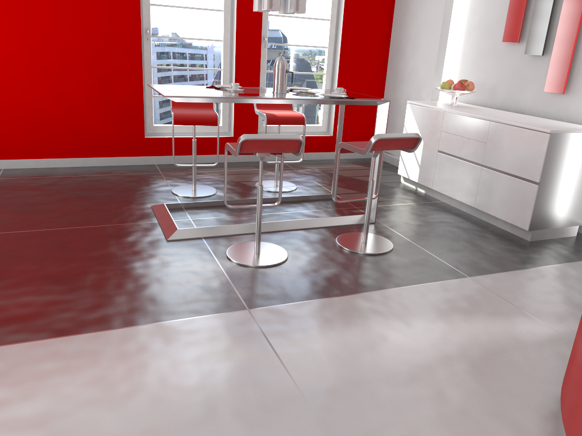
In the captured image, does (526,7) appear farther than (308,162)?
No

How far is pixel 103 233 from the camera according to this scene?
3.61m

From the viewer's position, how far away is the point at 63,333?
2.38 m

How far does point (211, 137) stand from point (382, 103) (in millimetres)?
2496

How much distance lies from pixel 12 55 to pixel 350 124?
379 centimetres

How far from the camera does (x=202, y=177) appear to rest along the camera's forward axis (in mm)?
5204

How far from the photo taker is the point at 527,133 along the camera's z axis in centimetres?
387

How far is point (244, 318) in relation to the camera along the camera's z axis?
2609 mm

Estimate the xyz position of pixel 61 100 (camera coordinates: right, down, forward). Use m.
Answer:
(-2.31, -1.18, 5.08)

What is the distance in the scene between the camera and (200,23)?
5463 millimetres

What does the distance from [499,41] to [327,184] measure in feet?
7.16

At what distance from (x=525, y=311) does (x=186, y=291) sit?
6.35 feet

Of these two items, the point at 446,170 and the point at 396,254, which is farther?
the point at 446,170

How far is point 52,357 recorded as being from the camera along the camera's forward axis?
2205 millimetres

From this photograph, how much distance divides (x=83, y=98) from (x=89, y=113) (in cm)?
16

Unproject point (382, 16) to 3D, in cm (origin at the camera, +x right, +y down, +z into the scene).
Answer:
(111, -244, 611)

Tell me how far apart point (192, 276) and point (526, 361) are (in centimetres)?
186

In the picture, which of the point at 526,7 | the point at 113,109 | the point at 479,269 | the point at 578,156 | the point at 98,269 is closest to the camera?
the point at 98,269

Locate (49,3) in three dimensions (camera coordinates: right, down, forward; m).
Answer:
(-2.29, -2.04, 4.77)

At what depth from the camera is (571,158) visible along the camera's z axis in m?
3.86

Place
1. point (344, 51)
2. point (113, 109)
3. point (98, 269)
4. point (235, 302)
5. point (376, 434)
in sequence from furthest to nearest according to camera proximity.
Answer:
point (344, 51) > point (113, 109) > point (98, 269) > point (235, 302) > point (376, 434)

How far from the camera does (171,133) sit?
5.73 meters

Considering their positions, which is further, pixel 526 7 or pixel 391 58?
pixel 391 58
